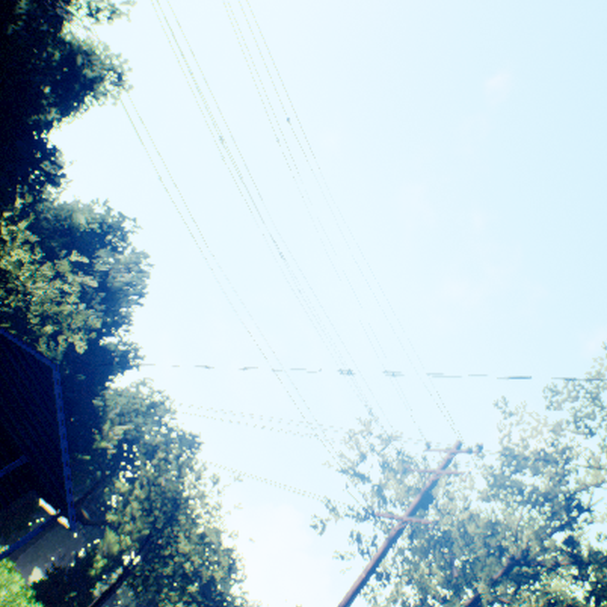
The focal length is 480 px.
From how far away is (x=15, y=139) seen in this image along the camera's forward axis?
52658mm

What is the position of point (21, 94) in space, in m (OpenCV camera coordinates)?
(-23.58, -18.12, 44.59)

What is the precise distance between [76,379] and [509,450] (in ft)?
199

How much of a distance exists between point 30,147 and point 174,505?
45465mm

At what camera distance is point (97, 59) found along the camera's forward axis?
57730 mm

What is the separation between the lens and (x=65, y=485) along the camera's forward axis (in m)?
19.3

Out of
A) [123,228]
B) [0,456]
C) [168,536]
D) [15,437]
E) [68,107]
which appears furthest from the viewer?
[123,228]

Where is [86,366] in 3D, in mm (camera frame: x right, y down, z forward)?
(-28022, 8103, 69640)

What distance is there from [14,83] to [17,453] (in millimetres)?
36291

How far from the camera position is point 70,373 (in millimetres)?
65999

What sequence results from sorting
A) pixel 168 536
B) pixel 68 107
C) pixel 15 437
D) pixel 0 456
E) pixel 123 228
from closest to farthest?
pixel 15 437
pixel 0 456
pixel 168 536
pixel 68 107
pixel 123 228

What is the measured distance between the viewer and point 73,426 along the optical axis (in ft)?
220

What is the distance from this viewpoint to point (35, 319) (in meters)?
59.2

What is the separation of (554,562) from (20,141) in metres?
61.7

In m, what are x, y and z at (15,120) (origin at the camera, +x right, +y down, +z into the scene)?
(-26.59, -17.57, 49.41)

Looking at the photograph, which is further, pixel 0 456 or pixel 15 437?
pixel 0 456

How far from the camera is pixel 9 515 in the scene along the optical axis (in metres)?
81.2

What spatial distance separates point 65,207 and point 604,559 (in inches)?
3086

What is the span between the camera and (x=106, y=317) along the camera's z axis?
7389 centimetres

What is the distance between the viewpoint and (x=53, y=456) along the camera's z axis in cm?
1961

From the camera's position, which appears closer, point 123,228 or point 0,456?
point 0,456

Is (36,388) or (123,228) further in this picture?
(123,228)

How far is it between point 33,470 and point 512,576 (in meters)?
20.6
